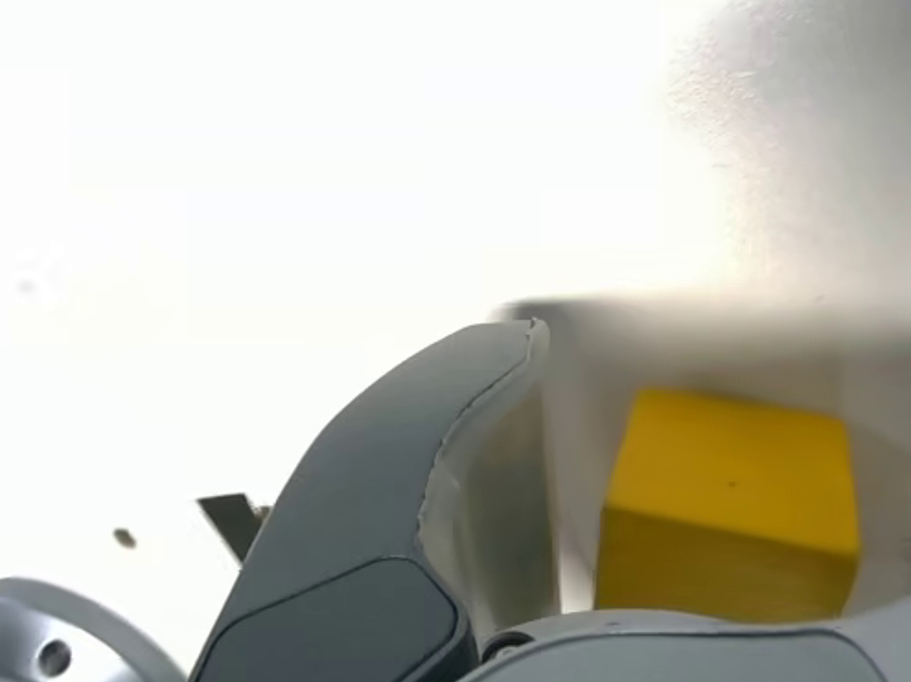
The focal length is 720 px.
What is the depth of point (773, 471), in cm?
12.3
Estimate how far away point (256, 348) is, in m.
0.173
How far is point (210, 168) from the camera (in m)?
0.151
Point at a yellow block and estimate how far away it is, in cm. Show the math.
Location: (731, 499)
Endpoints: (607, 496), (856, 521)
Span in the image = sqrt((856 - 607)**2 + (521 - 496)**2) = 250 px
Physical span ~ 4.0 cm
Distance = focal length * physical span / span in the image = 720 * 4.0 / 250 = 11.5 cm
